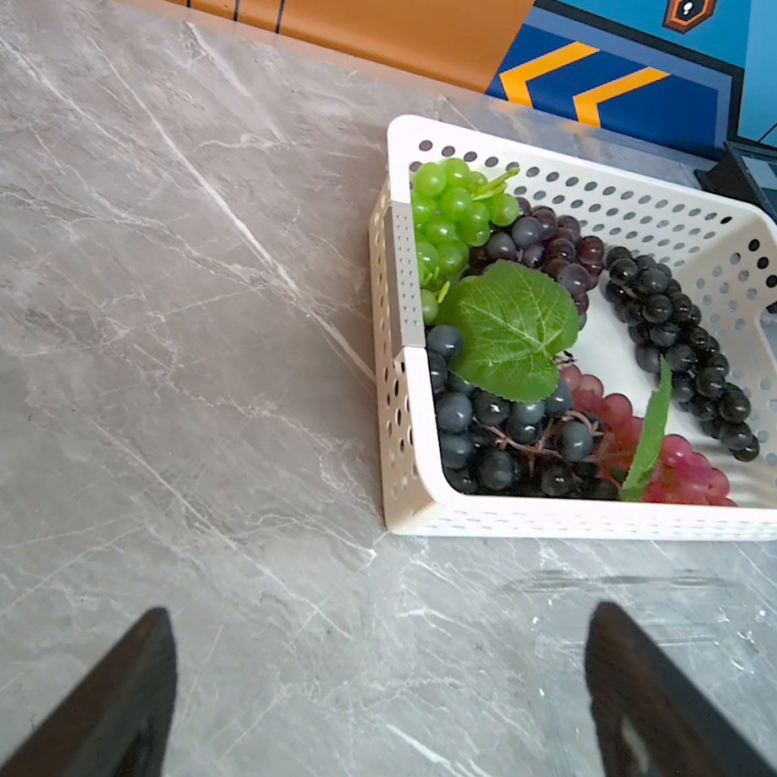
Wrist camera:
Operator: Given a 34 mm finger opening, is the green leaf at <514, 314> narrow enough?
(A) Yes
(B) No
Robot: B
Operator: Keeping the camera still, which direction would the green leaf at <514, 314> have to move to be centred left-to-right in the image? Pick left or right.
(A) right
(B) left
Robot: B
